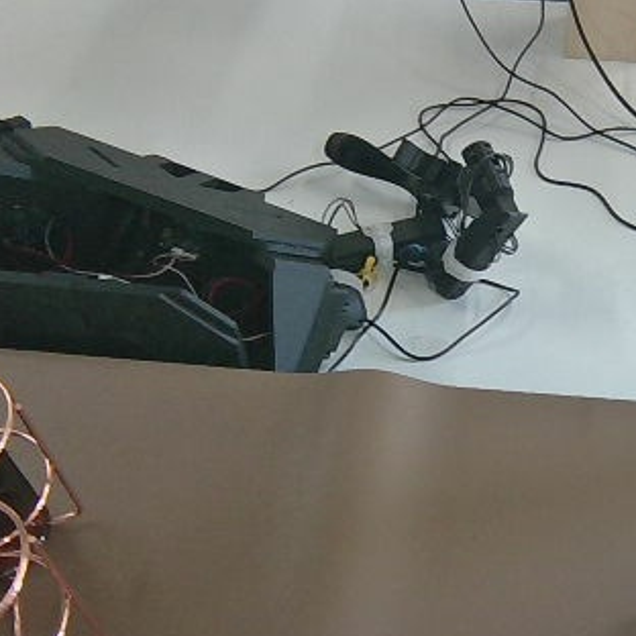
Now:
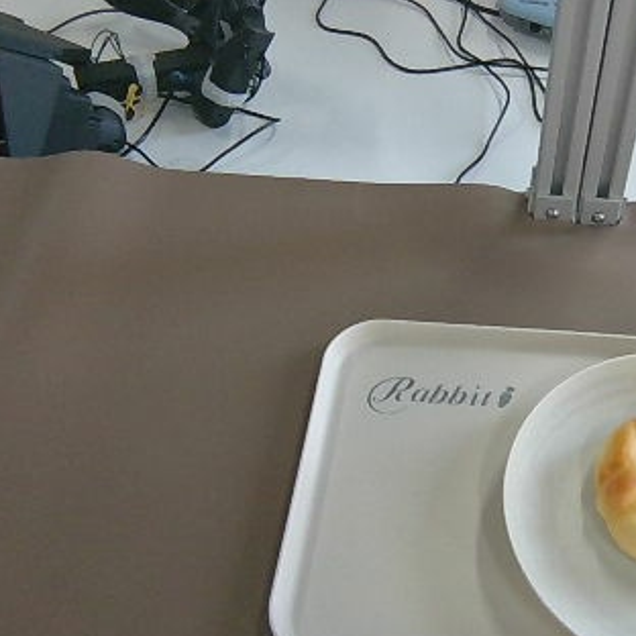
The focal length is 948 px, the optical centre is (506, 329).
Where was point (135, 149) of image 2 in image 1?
[374, 326]
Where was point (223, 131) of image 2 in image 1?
[460, 302]
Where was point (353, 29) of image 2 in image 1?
[573, 179]
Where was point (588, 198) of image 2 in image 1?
out of view
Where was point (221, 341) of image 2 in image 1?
[541, 606]
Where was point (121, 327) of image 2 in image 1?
[434, 586]
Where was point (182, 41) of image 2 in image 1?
[410, 203]
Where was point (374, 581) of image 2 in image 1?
out of view
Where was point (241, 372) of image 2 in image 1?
out of view
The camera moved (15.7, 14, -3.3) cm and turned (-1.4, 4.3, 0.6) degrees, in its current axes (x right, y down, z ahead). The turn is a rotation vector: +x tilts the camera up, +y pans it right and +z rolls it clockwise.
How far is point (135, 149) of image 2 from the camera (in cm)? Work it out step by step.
Match in image 1: (374, 326)
Lens distortion: small
Without the rotation = (374, 326) rotated by (1.4, -4.3, -0.6) degrees = (300, 304)
Parallax in x = 300 − 135 = 165 px
Pixels from centre = 300 − 506 = -206 px
Depth = (focal length × move right − pixels from centre × move ahead) / parallax = (948 × 15.7 − (-206) × (-3.3)) / 165 = (14883.6 − 679.8) / 165 = 14203.8 / 165 = 86.1 cm
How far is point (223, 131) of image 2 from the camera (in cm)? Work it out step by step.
Match in image 1: (460, 302)
Lens distortion: small
Without the rotation = (460, 302) rotated by (1.4, -4.3, -0.6) degrees = (388, 279)
Parallax in x = 388 − 223 = 165 px
Pixels from centre = 388 − 506 = -118 px
Depth = (focal length × move right − pixels from centre × move ahead) / parallax = (948 × 15.7 − (-118) × (-3.3)) / 165 = (14883.6 − 389.4) / 165 = 14494.2 / 165 = 87.8 cm
